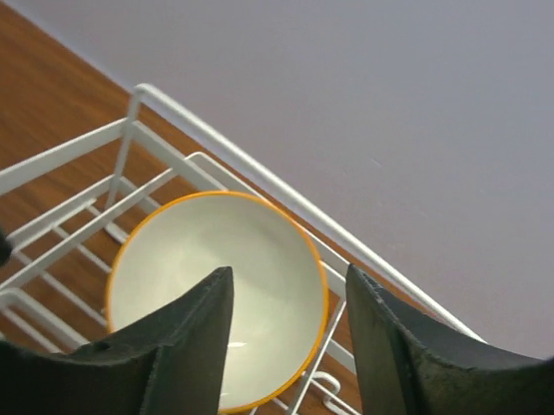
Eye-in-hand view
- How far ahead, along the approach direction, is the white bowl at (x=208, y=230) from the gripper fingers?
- around 5.2 cm
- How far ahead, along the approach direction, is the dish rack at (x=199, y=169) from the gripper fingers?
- around 10.1 cm
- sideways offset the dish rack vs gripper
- left by 5.6 cm
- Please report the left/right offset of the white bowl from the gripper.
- left by 4.4 cm
